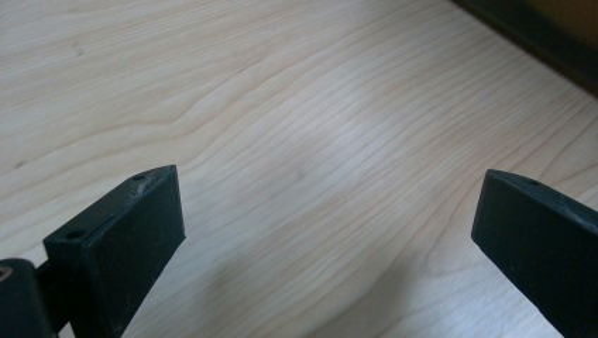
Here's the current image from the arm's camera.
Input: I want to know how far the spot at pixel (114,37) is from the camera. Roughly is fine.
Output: Looks like 174 millimetres.
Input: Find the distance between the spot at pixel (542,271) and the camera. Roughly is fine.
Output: The spot at pixel (542,271) sits about 69 millimetres away.
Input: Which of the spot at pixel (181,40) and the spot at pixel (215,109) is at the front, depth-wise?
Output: That's the spot at pixel (215,109).
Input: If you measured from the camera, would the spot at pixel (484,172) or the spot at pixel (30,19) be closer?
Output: It looks like the spot at pixel (484,172) is nearer.
